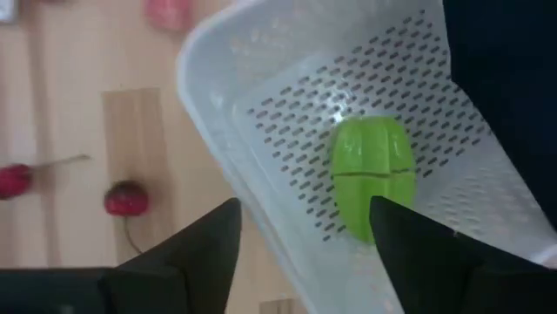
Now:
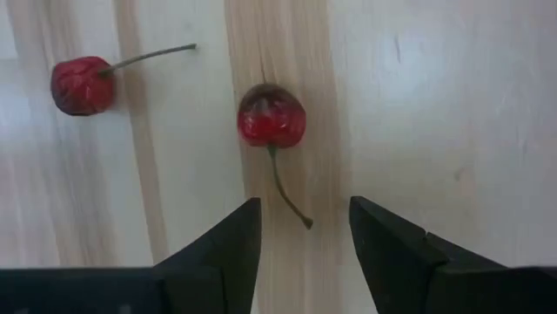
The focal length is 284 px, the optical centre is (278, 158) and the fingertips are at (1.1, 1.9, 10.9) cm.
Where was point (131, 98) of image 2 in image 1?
[43, 184]
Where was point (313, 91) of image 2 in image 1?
[156, 181]
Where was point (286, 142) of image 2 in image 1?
[133, 214]
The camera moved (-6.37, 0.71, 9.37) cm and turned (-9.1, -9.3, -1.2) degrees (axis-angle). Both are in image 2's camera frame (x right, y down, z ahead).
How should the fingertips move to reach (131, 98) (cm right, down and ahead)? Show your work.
Same point in image 1: (43, 184)
Lens distortion: small
Without the rotation = (43, 184) rotated by (9.1, 9.3, 1.2) degrees = (112, 134)
Shift in y = 134 − 98 = 36 px
Pixels from centre = 134 − 158 = -24 px
Depth = (focal length × move down − pixels from centre × move ahead) / shift = (284 × 0.71 − (-24) × 9.37) / 36 = (201.64 − (-224.88)) / 36 = 426.52 / 36 = 11.8 cm
Right of the camera = (x − centre x) × depth / focal length = (131 − 278) × 11.8 / 284 = -6.1 cm
Down from the camera = (y − centre y) × depth / focal length = (98 − 158) × 11.8 / 284 = -2.5 cm
Offset = (right, down, depth) − fingertips = (-6.1, -2.5, 11.8) − (1.1, 1.9, 10.9) = (-7.2, -4.4, 0.9) cm
Would the fingertips close on that exact spot? no
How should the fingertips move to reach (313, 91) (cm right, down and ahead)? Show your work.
Same point in image 1: (156, 181)
Lens distortion: small
Without the rotation = (156, 181) rotated by (9.1, 9.3, 1.2) degrees = (208, 134)
Shift in x = 208 − 313 = -105 px
Pixels from centre = 208 − 278 = -70 px
Depth = (focal length × move right − pixels from centre × move ahead) / shift = (284 × (-6.37) − (-70) × 9.37) / (-105) = (-1809.08 − (-655.9)) / (-105) = -1153.18 / (-105) = 11.0 cm
Right of the camera = (x − centre x) × depth / focal length = (313 − 278) × 11.0 / 284 = 1.4 cm
Down from the camera = (y − centre y) × depth / focal length = (91 − 158) × 11.0 / 284 = -2.6 cm
Offset = (right, down, depth) − fingertips = (1.4, -2.6, 11.0) − (1.1, 1.9, 10.9) = (0.3, -4.5, 0.1) cm
Would the fingertips close on that exact spot? no
